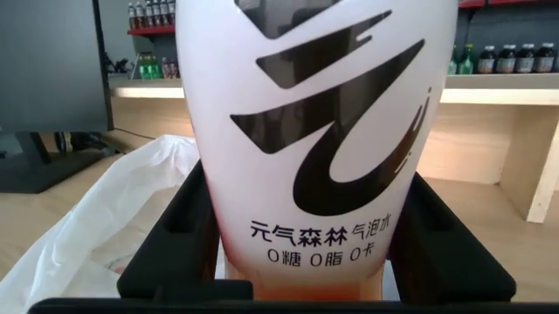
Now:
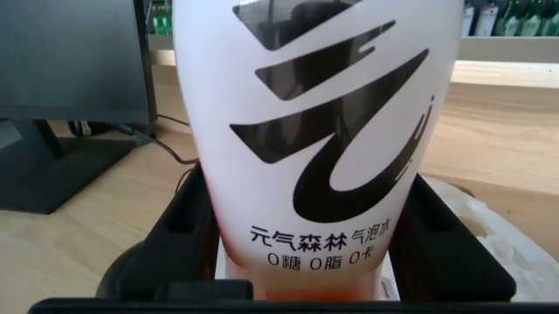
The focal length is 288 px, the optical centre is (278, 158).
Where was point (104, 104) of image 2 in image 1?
[79, 120]
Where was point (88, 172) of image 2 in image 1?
[67, 169]
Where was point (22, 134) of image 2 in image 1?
[22, 147]
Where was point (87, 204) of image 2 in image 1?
[64, 187]
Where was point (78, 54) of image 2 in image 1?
[64, 90]
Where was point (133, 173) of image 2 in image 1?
[99, 170]
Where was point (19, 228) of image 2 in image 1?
[17, 201]
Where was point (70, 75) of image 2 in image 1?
[58, 103]
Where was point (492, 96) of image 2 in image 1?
hidden
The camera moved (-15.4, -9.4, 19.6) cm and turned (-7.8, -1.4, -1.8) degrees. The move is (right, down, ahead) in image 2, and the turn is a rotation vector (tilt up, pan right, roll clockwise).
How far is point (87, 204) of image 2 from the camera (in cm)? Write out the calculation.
In image 1: (64, 187)
Lens distortion: small
With the camera's turn undone = (64, 187) rotated by (7.8, 1.4, 1.8) degrees = (75, 141)
Shift in y = 141 - 204 = -63 px
Pixels from centre = 141 - 158 = -17 px
Depth = (focal length * move down - pixels from centre * move ahead) / shift = (288 * (-9.4) - (-17) * 19.6) / (-63) = (-2707.2 - (-333.2)) / (-63) = -2374 / (-63) = 37.7 cm
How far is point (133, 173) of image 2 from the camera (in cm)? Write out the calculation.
In image 1: (99, 170)
Lens distortion: small
With the camera's turn undone = (99, 170) rotated by (7.8, 1.4, 1.8) degrees = (108, 125)
Shift in y = 125 - 173 = -48 px
Pixels from centre = 125 - 158 = -33 px
Depth = (focal length * move down - pixels from centre * move ahead) / shift = (288 * (-9.4) - (-33) * 19.6) / (-48) = (-2707.2 - (-646.8)) / (-48) = -2060.4 / (-48) = 42.9 cm
